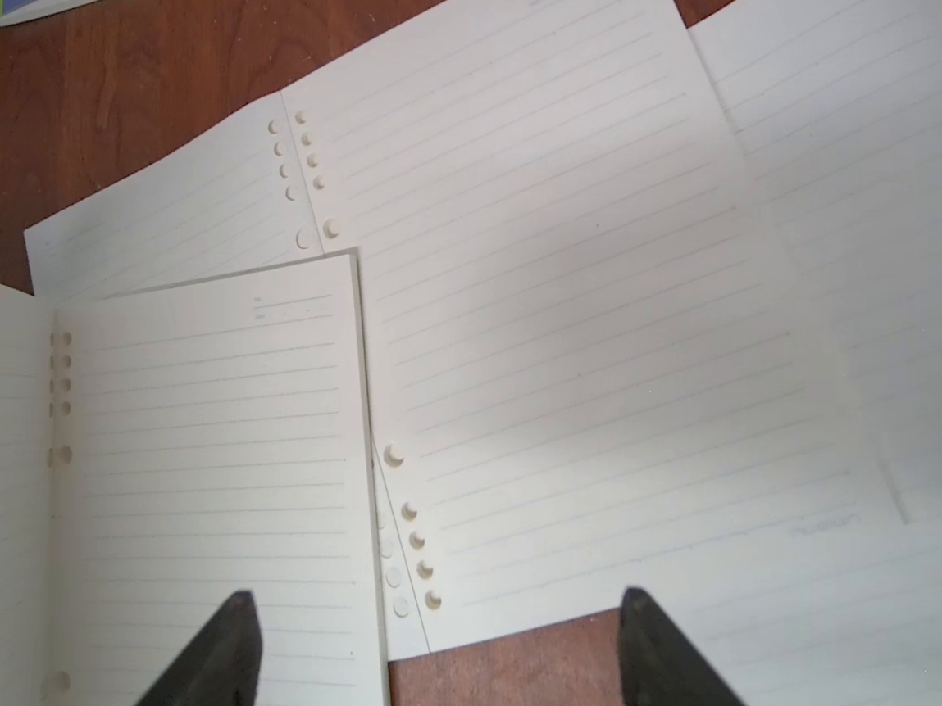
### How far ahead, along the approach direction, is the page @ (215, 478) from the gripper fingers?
10.5 cm

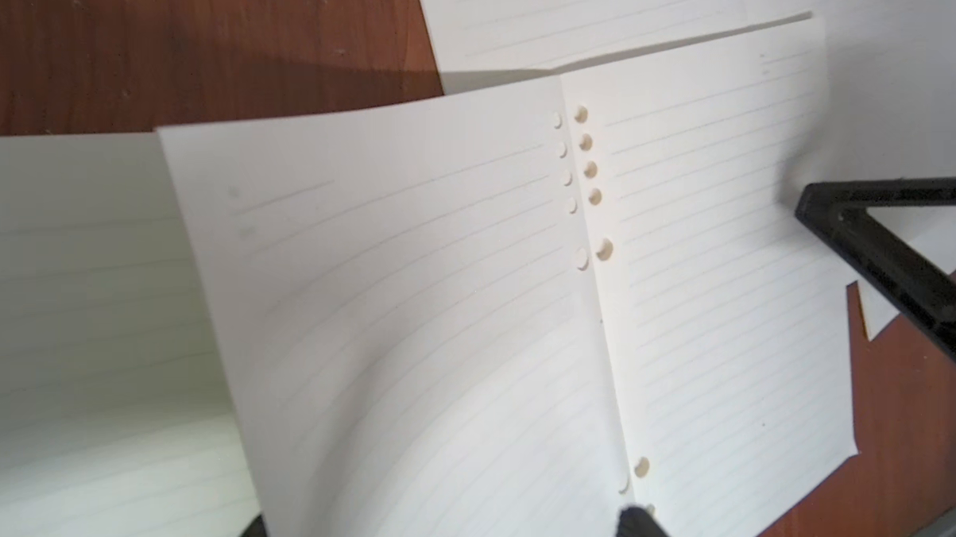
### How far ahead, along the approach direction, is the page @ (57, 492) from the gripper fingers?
2.5 cm

